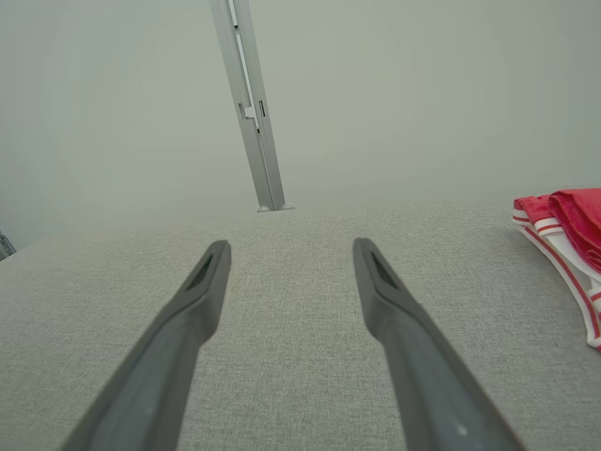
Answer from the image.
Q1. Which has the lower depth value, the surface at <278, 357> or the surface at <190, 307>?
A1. The surface at <190, 307>

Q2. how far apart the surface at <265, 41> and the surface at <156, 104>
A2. 31.0 centimeters

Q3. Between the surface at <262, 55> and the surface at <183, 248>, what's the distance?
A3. 46.6 centimeters

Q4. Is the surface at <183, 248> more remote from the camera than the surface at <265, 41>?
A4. No

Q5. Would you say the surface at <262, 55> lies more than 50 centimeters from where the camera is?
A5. Yes

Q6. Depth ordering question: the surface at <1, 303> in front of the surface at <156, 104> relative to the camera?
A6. Yes

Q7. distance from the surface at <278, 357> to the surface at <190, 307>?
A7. 18.0 centimeters

